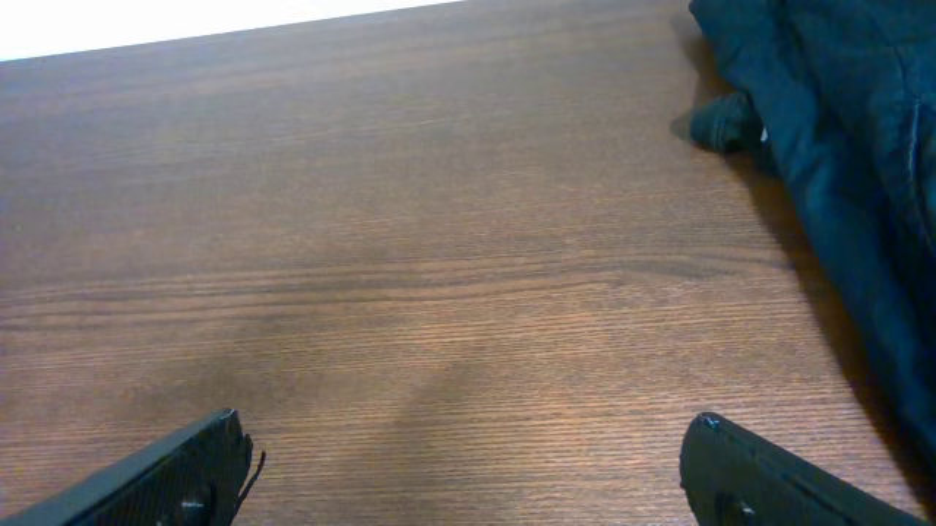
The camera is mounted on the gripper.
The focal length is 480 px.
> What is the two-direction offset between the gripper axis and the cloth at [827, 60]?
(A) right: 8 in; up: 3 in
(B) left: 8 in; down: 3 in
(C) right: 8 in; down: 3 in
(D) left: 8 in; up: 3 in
A
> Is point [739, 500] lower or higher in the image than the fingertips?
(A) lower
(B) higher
A
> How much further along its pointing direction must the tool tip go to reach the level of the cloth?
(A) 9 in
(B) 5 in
A
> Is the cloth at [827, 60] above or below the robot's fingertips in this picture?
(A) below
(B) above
B
